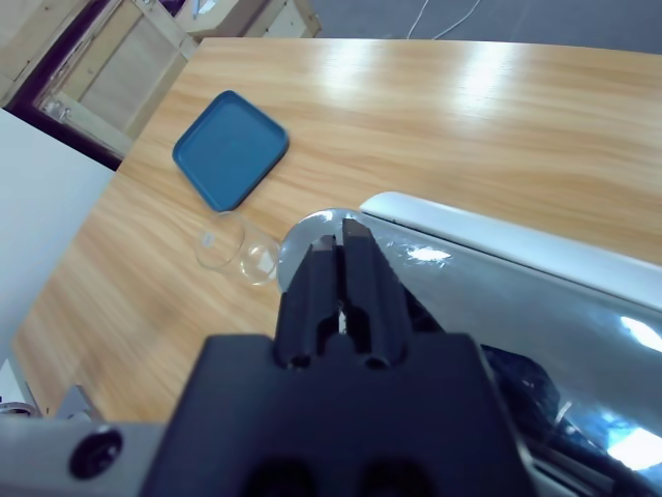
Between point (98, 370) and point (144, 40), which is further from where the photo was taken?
point (144, 40)

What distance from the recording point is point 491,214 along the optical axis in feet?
1.02

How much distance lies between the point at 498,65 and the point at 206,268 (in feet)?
1.50

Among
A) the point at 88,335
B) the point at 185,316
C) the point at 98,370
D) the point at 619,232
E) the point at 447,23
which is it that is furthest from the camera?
the point at 447,23

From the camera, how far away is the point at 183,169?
535mm

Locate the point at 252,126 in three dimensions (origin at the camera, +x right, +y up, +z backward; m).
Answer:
(-0.142, 0.224, -0.503)

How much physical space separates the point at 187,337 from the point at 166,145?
39.7cm

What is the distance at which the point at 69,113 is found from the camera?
842mm

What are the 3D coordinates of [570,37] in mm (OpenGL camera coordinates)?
(880, 861, -1135)

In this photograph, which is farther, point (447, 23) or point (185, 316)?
point (447, 23)

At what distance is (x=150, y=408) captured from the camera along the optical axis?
16.20 inches

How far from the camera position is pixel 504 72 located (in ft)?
1.15

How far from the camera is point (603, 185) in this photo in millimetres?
276

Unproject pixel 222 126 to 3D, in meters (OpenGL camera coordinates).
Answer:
(-0.205, 0.239, -0.537)

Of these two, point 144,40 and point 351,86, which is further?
point 144,40

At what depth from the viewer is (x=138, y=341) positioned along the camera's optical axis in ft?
1.51

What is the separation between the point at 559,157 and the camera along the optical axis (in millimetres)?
299

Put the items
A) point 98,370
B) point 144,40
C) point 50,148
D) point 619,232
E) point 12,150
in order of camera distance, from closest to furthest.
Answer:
point 619,232, point 98,370, point 12,150, point 50,148, point 144,40

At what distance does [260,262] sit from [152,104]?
0.94 metres

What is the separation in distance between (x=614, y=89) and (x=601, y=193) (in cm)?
11.7

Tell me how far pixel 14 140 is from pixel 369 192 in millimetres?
800

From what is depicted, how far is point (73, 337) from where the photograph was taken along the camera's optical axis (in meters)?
0.53

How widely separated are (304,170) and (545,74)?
30.1cm
